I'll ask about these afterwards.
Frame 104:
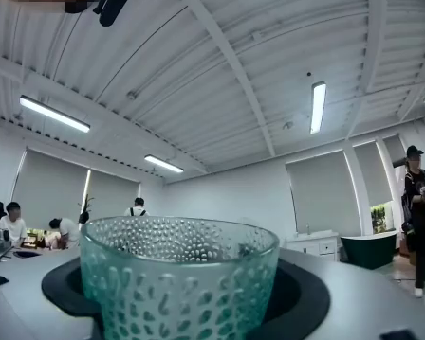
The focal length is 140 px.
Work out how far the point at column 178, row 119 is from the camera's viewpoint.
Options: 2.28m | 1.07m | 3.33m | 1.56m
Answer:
2.28m
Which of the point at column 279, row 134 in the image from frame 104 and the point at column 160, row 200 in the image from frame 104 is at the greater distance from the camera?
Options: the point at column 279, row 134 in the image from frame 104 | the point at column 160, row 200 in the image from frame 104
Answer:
the point at column 160, row 200 in the image from frame 104
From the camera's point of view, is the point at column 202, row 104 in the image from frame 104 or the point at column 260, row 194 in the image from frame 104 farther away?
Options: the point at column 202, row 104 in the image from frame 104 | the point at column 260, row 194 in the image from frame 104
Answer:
the point at column 260, row 194 in the image from frame 104
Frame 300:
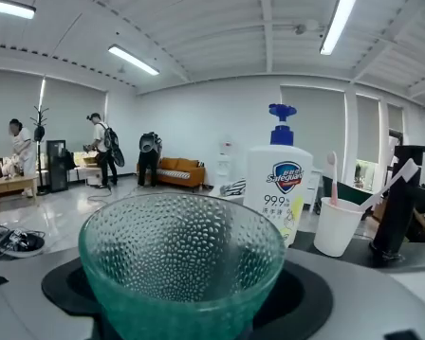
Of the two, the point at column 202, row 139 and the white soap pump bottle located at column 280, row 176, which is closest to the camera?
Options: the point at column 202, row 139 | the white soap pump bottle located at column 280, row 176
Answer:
the white soap pump bottle located at column 280, row 176
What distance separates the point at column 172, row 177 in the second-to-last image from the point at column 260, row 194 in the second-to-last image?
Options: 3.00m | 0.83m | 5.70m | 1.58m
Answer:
3.00m
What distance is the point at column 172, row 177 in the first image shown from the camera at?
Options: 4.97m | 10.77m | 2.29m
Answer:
4.97m
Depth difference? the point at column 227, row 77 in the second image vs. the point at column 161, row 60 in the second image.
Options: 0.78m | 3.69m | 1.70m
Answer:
0.78m
